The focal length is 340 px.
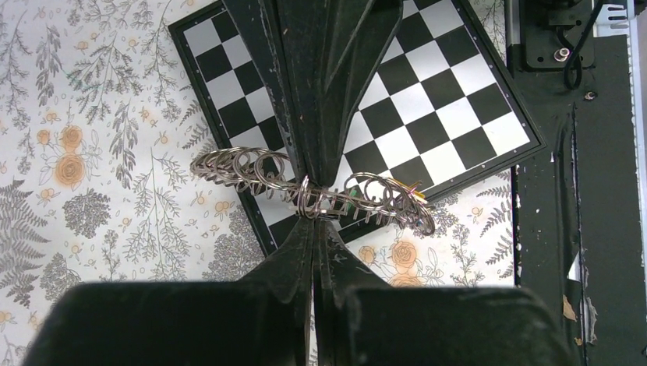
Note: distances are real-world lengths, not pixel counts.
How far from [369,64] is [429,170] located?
239 mm

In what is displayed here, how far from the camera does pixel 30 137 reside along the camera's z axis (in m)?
0.421

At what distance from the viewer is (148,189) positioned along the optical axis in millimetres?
398

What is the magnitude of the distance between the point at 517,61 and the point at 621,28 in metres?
0.114

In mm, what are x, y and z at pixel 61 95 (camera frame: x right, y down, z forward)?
(-333, -112, 422)

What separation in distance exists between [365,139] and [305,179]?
0.244 meters

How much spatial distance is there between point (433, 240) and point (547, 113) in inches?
7.31

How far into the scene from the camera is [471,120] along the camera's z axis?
35.1cm

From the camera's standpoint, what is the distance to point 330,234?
0.120 meters

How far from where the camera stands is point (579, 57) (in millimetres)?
353

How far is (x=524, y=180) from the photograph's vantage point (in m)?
0.358

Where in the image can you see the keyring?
[241, 170]

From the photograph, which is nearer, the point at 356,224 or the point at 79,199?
the point at 356,224

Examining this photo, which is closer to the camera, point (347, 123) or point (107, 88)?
point (347, 123)

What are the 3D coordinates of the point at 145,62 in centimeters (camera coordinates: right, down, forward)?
(-22.2, -15.0, 41.6)

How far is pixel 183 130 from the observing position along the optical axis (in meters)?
0.402

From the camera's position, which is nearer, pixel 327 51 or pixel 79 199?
pixel 327 51

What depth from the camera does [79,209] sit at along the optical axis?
0.404 metres
